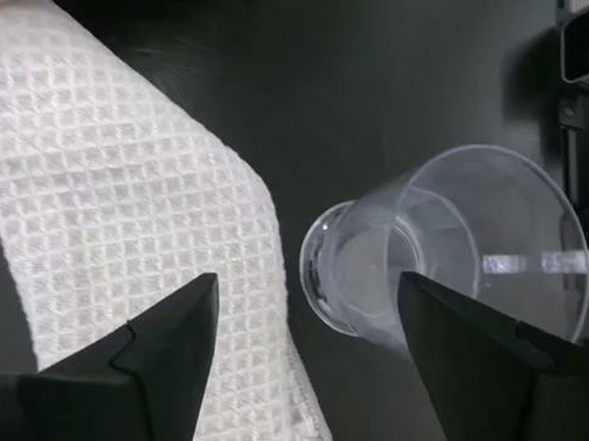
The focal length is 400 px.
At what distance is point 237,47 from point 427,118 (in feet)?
0.350

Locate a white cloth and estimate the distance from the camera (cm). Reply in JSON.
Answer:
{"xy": [112, 208], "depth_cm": 14.8}

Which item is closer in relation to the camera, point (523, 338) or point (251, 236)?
point (523, 338)

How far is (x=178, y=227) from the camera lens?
155 mm

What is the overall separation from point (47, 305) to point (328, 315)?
116 mm

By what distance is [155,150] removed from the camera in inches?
5.93

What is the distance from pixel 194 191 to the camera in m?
0.156

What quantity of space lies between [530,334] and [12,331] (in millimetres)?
167

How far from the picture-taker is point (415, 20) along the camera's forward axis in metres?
0.224

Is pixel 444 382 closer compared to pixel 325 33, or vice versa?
pixel 444 382

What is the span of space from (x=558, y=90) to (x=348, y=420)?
9.08 inches

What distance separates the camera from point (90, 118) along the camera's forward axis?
14.2 cm

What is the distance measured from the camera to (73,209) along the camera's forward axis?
143 mm

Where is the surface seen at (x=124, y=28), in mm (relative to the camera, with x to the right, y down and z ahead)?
(-75, -85, 172)

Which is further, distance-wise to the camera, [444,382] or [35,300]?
[35,300]

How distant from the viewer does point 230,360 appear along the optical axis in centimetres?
15.7

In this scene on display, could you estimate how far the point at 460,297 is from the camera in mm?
89

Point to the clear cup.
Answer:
[444,251]

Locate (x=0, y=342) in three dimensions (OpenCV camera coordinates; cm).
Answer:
(-11.1, 4.6, 14.3)
